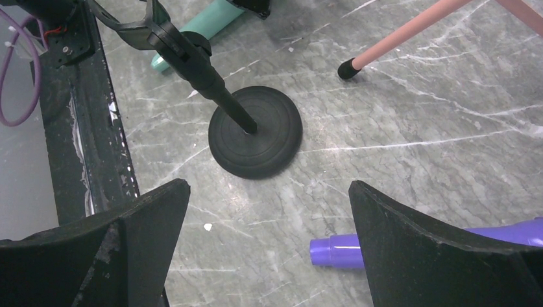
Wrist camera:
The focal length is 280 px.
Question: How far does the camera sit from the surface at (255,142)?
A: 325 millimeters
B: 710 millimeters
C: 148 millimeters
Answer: A

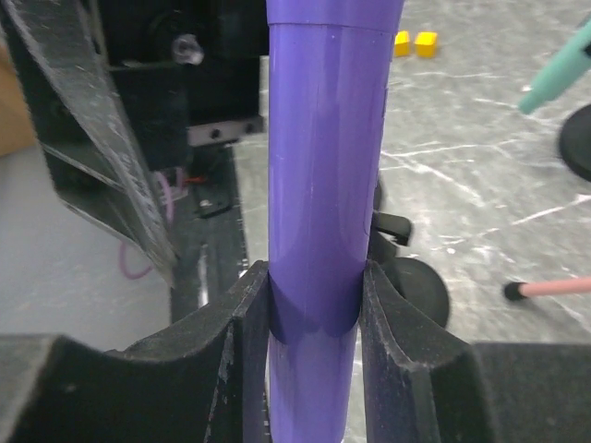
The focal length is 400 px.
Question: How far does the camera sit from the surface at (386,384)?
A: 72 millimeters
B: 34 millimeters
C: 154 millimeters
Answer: A

